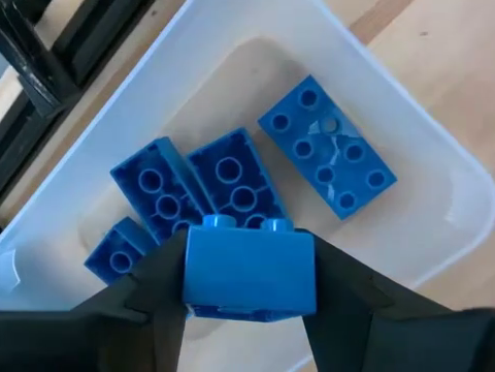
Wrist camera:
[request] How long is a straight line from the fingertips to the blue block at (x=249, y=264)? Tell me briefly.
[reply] Straight-line range from the fingertips to the blue block at (x=249, y=264): 2.5 centimetres.
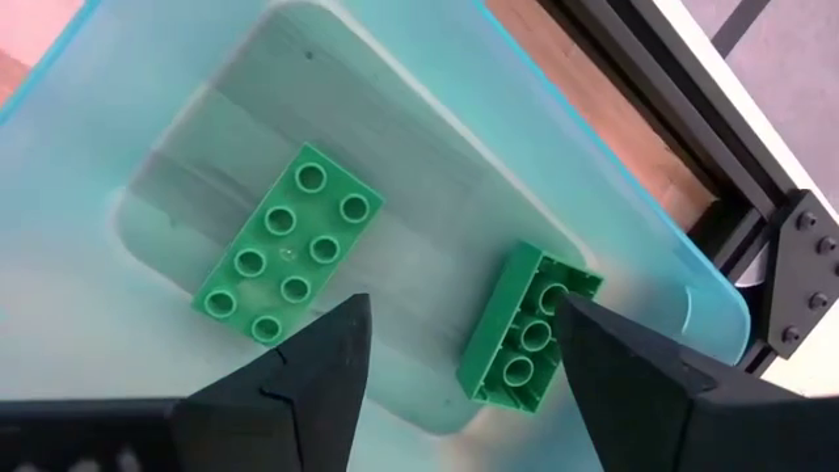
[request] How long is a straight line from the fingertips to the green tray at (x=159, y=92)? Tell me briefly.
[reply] Straight-line range from the fingertips to the green tray at (x=159, y=92): 12.0 centimetres.
